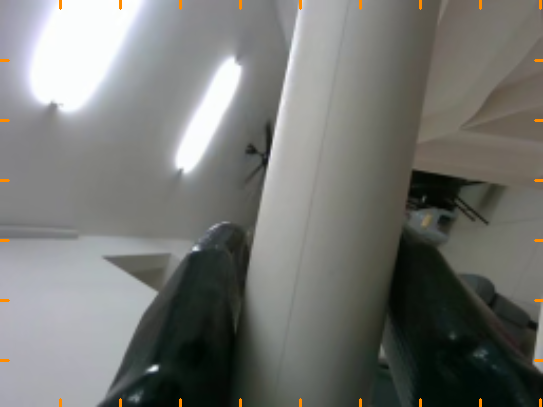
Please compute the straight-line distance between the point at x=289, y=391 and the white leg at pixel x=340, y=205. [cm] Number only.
3.6

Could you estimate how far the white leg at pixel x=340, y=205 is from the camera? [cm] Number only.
6.7

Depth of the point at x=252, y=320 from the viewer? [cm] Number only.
6.9

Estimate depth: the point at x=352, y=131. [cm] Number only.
6.9

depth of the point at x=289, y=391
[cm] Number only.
6.4

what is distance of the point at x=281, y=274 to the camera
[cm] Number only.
6.8

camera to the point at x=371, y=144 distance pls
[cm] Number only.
6.9

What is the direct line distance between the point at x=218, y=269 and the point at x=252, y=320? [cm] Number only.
1.2

